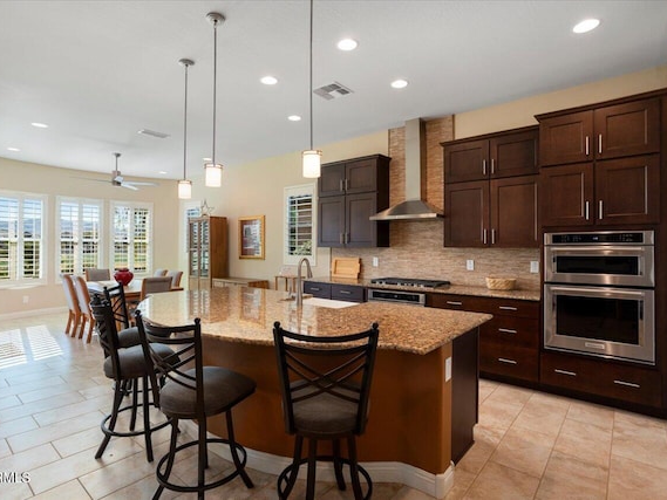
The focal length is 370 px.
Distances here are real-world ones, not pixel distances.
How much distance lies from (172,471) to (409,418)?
1486 millimetres

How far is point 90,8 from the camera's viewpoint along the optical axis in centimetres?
249

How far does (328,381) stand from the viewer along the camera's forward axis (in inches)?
74.6

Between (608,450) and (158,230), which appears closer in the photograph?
(608,450)

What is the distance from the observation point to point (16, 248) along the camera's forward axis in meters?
6.83

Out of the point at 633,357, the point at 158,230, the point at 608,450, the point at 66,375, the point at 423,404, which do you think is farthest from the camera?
the point at 158,230

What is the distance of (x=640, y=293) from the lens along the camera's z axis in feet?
10.2

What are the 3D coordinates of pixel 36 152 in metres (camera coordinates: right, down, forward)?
(-5.08, -1.67, 6.25)

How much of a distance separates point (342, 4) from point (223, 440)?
2924mm

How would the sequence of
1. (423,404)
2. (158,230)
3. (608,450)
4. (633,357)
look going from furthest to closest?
(158,230), (633,357), (608,450), (423,404)

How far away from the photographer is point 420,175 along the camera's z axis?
15.8ft

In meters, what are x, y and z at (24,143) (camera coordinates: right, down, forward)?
(-4.83, -1.66, 5.68)

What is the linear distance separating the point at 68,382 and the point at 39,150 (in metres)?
4.43

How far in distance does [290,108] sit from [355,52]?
1.46m

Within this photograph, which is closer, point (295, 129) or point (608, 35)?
point (608, 35)

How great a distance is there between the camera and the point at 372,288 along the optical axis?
461 cm

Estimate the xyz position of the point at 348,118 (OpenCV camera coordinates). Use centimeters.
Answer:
(19, -167, 478)

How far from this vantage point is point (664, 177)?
9.96 ft

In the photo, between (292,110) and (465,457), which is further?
(292,110)

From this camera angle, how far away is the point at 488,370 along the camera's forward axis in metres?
3.89

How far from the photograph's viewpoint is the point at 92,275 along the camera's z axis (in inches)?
256

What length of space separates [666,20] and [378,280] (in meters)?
3.46

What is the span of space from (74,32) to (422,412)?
3619mm
